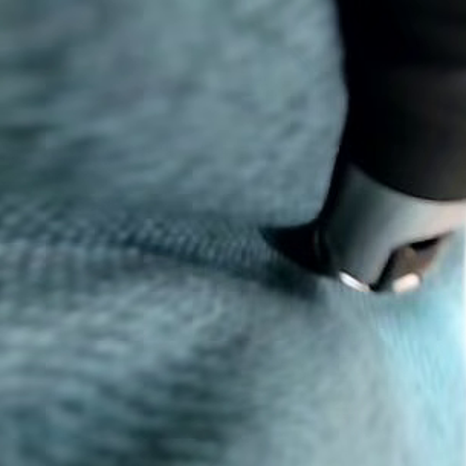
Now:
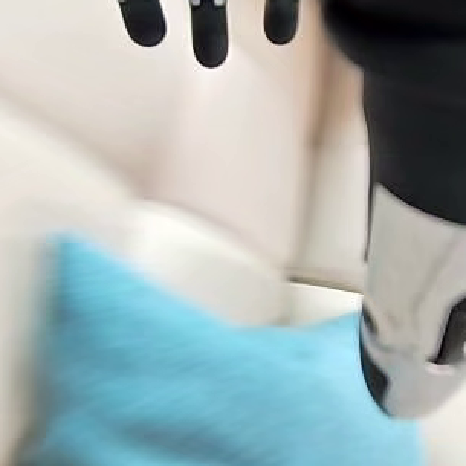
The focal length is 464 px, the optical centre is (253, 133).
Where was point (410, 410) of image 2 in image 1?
moved
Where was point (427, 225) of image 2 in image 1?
on the gripper
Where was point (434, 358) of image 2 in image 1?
on the gripper
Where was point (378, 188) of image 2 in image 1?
on the gripper
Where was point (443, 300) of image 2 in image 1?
on the gripper
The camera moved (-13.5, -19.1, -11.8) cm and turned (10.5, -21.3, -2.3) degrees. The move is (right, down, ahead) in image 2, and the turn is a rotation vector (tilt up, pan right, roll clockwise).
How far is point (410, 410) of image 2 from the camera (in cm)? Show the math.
In image 1: it moved, so can't triangulate
Depth by eye ≈ 9.2 cm
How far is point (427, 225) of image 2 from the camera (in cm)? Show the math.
In image 1: it moves with the camera, so can't triangulate
Depth by eye ≈ 6.6 cm
